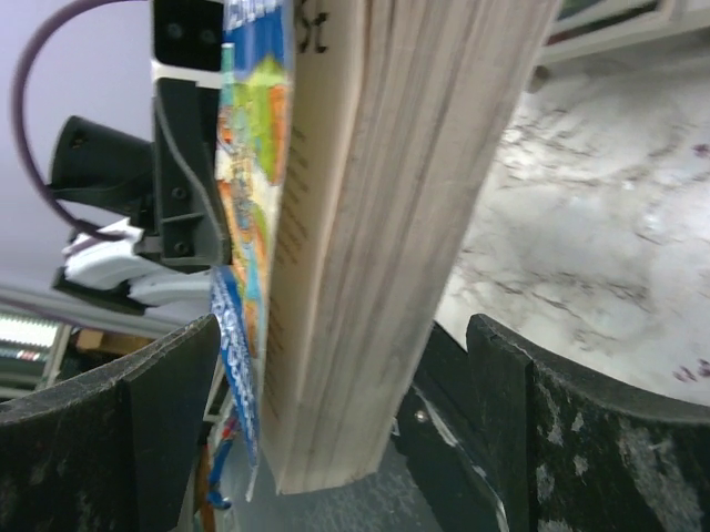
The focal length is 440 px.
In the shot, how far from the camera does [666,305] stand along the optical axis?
261 millimetres

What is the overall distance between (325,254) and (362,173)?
2.1cm

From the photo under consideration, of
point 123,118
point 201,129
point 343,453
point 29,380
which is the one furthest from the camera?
point 29,380

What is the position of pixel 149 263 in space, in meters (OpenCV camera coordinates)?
(-0.220, -0.006, 0.454)

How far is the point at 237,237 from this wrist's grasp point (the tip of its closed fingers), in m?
0.051

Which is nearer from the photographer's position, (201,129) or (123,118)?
(201,129)

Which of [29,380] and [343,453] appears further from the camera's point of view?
[29,380]

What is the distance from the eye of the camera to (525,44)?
0.285 ft

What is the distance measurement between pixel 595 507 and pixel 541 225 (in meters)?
0.318

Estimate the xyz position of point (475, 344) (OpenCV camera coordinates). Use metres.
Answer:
(0.036, 0.023, 0.135)

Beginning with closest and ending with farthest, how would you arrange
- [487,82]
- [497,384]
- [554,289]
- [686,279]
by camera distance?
[487,82] < [497,384] < [686,279] < [554,289]

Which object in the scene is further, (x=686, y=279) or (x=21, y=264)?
(x=21, y=264)

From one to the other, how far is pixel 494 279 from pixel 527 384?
306 mm

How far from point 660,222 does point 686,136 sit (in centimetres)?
5.8

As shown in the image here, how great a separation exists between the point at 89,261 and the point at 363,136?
47.8 centimetres

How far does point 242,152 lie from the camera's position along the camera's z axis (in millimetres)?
142

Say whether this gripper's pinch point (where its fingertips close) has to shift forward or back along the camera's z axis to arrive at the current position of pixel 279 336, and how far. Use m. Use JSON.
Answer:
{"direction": "back", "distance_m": 0.020}

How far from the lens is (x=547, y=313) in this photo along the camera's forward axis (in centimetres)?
33.0

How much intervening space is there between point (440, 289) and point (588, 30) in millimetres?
249

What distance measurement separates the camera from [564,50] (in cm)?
29.5

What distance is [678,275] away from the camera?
0.261m

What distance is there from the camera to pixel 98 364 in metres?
2.194

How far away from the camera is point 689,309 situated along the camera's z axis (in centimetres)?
25.1

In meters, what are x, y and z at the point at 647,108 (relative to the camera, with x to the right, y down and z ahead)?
(0.206, -0.115, 0.307)

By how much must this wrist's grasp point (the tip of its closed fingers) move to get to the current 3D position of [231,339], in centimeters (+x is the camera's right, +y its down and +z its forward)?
(-4.3, 0.8, 1.7)

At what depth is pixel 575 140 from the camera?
352 mm

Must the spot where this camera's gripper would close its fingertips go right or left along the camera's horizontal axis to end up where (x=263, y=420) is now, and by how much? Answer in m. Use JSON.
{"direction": "left", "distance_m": 0.027}
